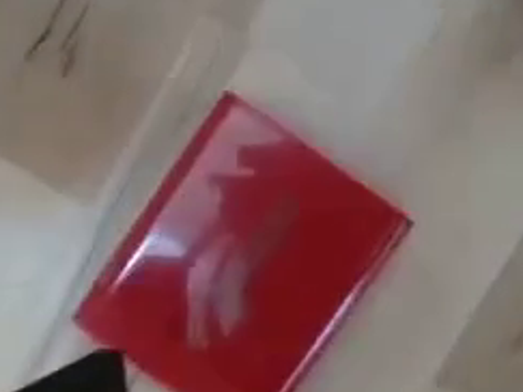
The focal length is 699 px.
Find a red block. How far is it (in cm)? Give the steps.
Location: (246, 270)
Opposite edges: (161, 386), (321, 153)
Apparent size = √((321 - 161)² + (386 - 153)²) = 283 px
Physical size ≈ 5.7 cm
Distance from the camera = focal length · physical size / apparent size = 699 · 5.7 / 283 = 14.1 cm
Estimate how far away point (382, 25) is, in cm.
16.0
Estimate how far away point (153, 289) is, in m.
0.14
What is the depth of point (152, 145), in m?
0.16
